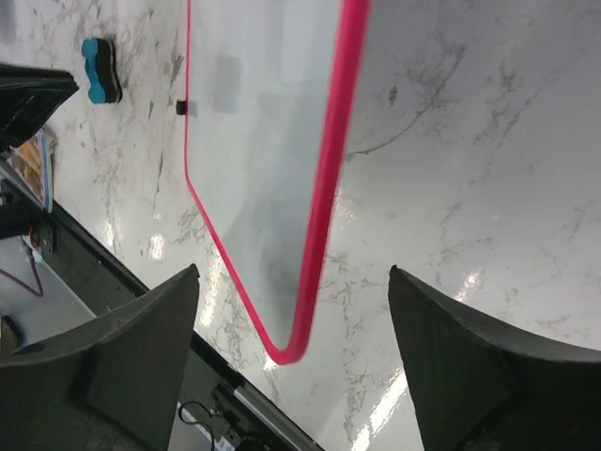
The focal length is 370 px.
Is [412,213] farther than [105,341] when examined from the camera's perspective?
Yes

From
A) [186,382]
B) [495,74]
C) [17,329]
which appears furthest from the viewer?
[17,329]

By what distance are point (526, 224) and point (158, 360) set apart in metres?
0.235

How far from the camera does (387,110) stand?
270 mm

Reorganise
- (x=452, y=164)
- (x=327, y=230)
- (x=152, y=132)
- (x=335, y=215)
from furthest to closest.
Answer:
(x=152, y=132) → (x=335, y=215) → (x=452, y=164) → (x=327, y=230)

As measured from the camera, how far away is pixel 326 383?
37.5cm

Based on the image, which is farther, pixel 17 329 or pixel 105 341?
pixel 17 329

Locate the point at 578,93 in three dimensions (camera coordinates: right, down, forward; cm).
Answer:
(16.0, -7.6, 20.7)

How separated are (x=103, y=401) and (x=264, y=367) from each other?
37.1 cm

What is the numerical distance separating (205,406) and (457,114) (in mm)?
475

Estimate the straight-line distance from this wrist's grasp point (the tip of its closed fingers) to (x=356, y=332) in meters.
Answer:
0.211

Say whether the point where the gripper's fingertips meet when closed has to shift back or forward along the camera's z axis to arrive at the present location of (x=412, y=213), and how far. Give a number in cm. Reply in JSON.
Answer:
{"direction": "forward", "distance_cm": 13.0}

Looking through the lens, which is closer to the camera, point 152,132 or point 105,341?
point 105,341

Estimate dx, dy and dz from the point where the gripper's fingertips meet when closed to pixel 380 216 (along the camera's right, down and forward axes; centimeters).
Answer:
(6.7, -2.9, 14.5)

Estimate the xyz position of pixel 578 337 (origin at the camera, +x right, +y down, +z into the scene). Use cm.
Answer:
(18.3, 7.3, 23.7)

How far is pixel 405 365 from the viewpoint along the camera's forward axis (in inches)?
5.04

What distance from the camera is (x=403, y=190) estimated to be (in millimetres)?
279

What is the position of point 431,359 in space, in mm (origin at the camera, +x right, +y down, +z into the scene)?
(37, 37, 103)

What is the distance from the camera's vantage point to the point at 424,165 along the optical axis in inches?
10.45

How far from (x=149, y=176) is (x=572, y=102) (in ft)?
1.380

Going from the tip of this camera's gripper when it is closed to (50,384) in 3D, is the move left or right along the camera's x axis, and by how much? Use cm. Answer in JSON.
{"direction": "left", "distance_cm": 3.9}

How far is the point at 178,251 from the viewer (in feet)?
1.505

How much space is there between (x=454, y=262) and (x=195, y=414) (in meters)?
0.437

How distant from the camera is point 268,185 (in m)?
0.154

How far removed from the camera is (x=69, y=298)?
68.7cm

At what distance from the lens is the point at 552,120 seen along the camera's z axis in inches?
8.54

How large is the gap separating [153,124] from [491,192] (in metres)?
0.361
